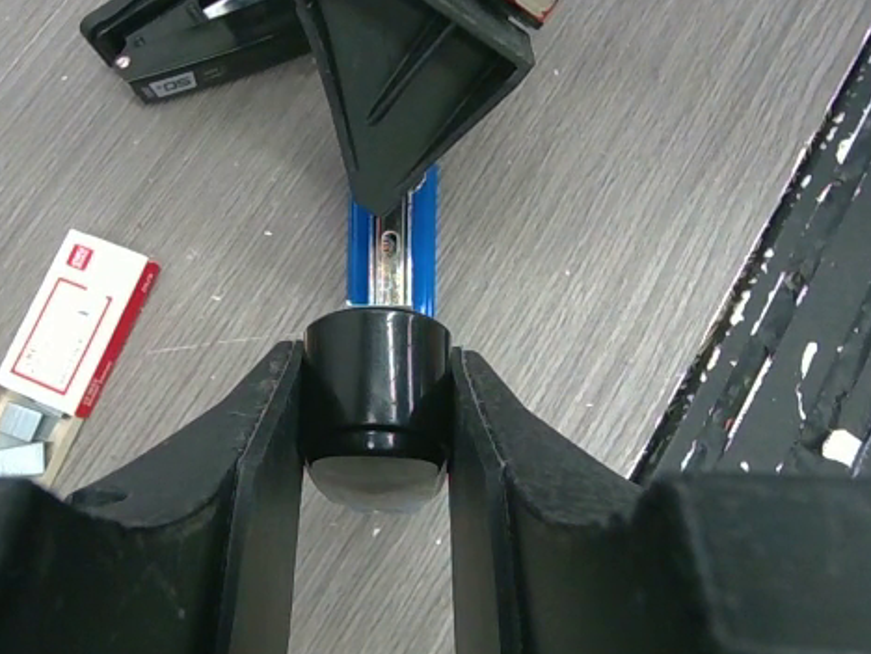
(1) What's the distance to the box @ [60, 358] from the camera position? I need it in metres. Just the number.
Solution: 0.288
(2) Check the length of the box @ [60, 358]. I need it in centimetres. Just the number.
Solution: 6.9
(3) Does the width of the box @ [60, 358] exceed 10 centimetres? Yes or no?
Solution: No
